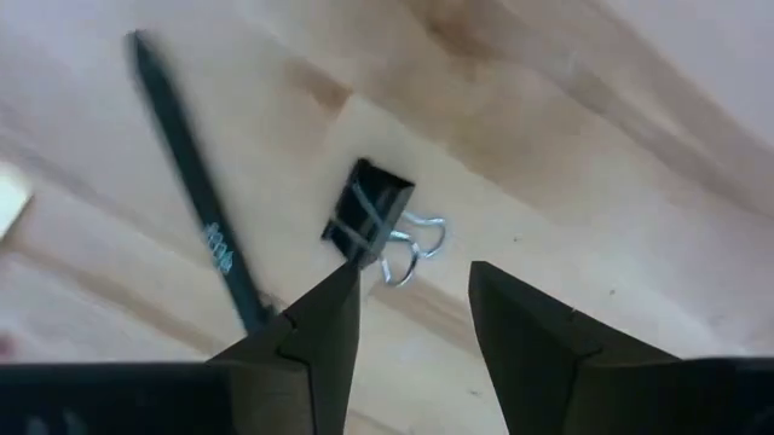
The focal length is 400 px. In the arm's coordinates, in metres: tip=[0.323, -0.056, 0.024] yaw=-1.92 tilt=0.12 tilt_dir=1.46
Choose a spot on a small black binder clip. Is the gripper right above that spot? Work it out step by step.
Small black binder clip: at (368, 216)
Where the gripper would land: (426, 234)
Error right in the picture ≈ -0.019 m
Error up in the picture ≈ 0.010 m
Picture right, in the arm's axes = (cos(yaw), sin(yaw)) = (cos(-1.92), sin(-1.92)) = (-0.342, -0.940)
Picture up, in the arm's axes = (-sin(yaw), cos(yaw)) = (0.940, -0.342)
Move = error right × picture right + error up × picture up = -0.019 × (-0.342, -0.940) + 0.010 × (0.940, -0.342) = (0.016, 0.014) m
Goal = tip + move = (0.323, -0.056) + (0.016, 0.014) = (0.339, -0.042) m
Length of the move = √(0.016² + 0.014²) = 0.021 m
Lined up (within 0.02 m)? 0.021 ≥ 0.02, so no
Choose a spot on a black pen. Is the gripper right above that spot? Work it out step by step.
Black pen: at (203, 198)
Where the gripper would land: (426, 234)
Error right in the picture ≈ -0.076 m
Error up in the picture ≈ 0.014 m
Picture right, in the arm's axes = (cos(yaw), sin(yaw)) = (cos(-1.92), sin(-1.92)) = (-0.342, -0.940)
Picture up, in the arm's axes = (-sin(yaw), cos(yaw)) = (0.940, -0.342)
Move = error right × picture right + error up × picture up = -0.076 × (-0.342, -0.940) + 0.014 × (0.940, -0.342) = (0.039, 0.067) m
Goal = tip + move = (0.323, -0.056) + (0.039, 0.067) = (0.362, 0.011) m
Length of the move = √(0.039² + 0.067²) = 0.078 m
Lined up (within 0.02 m)? 0.078 ≥ 0.02, so no
